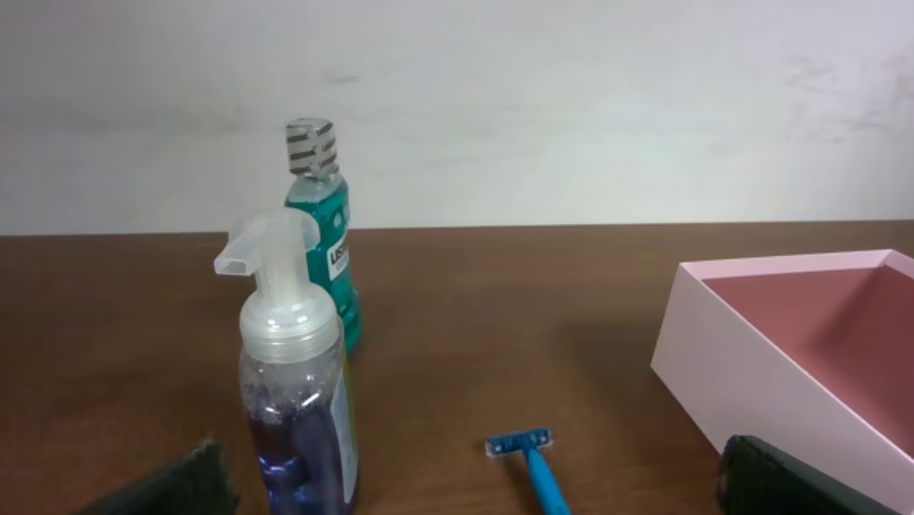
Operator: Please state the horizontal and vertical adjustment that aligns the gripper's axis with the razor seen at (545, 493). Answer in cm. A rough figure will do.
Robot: Right: 3 centimeters, down: 15 centimeters.
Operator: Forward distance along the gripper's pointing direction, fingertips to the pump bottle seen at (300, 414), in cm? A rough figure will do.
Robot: Approx. 10 centimeters.
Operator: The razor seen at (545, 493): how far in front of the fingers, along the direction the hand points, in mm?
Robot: Approx. 131 millimeters.
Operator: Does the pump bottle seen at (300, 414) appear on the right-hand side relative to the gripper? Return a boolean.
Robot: False
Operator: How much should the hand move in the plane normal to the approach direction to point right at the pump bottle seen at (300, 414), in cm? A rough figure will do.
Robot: Left: 8 centimeters, down: 7 centimeters.
